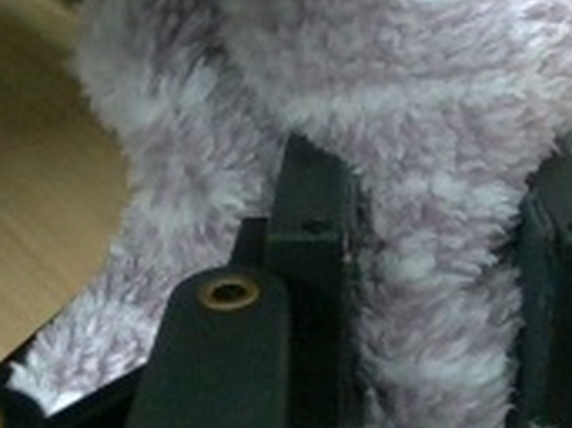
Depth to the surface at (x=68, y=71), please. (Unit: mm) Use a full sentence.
The camera sees the surface at (x=68, y=71) at a depth of 182 millimeters.
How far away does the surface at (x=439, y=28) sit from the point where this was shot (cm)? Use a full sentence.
The surface at (x=439, y=28) lies at roughly 9.3 centimeters from the camera.
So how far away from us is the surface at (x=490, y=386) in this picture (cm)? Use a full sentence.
From the lens, the surface at (x=490, y=386) is about 8.5 centimeters away.
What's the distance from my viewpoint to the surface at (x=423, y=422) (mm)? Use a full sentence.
From where the picture was taken, the surface at (x=423, y=422) is about 86 millimeters away.
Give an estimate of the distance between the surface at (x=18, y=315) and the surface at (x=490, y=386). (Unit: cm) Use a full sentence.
The distance from the surface at (x=18, y=315) to the surface at (x=490, y=386) is 10.0 centimeters.
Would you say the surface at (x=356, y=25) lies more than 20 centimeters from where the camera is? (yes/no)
No
